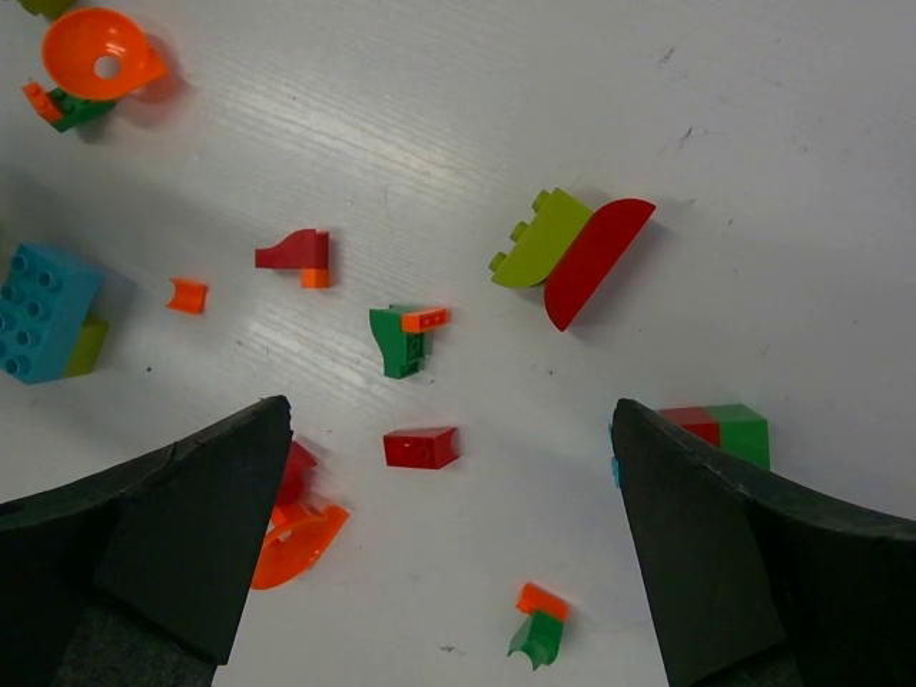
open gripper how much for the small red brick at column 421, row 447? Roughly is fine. roughly 2 cm
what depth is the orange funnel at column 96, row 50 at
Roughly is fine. roughly 28 cm
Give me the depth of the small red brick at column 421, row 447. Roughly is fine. roughly 27 cm
